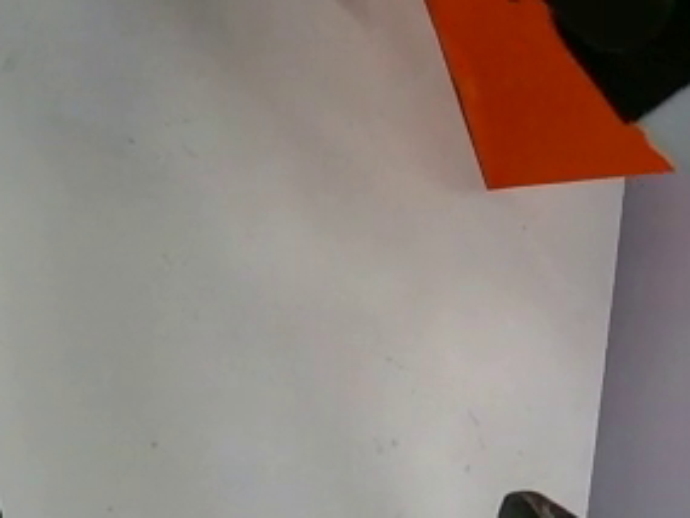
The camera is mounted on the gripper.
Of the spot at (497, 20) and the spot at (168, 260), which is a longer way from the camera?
The spot at (497, 20).
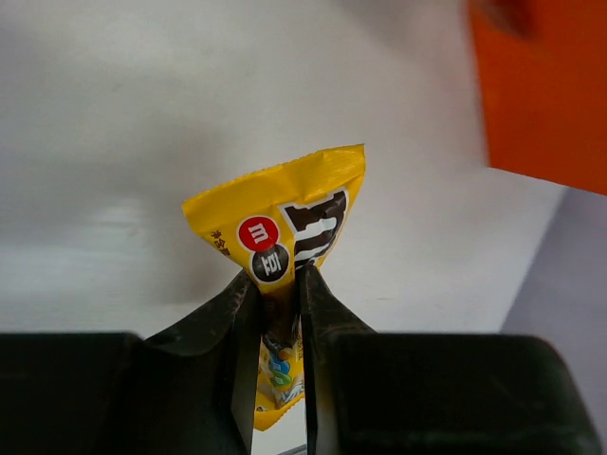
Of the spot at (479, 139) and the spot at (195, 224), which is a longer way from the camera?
The spot at (479, 139).
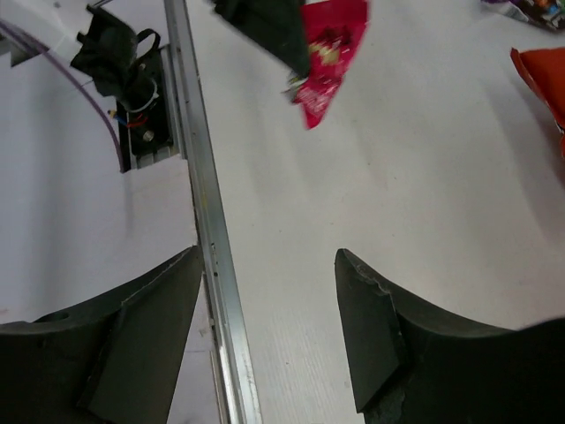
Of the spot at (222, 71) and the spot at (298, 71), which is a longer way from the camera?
The spot at (222, 71).
